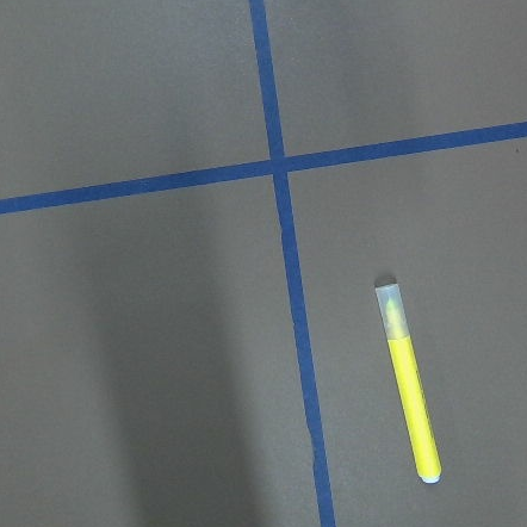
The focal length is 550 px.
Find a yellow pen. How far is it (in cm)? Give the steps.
Pixel: (390, 298)
Opposite edges: (385, 285), (432, 483)
Size in pixels = √((432 - 385)² + (483 - 285)²) = 204 px
Physical size ≈ 13.5 cm
Depth = focal length × physical size / size in pixels = 550 × 13.5 / 204 = 36.4 cm
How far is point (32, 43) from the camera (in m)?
0.382
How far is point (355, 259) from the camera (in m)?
0.375
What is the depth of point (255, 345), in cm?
37.8
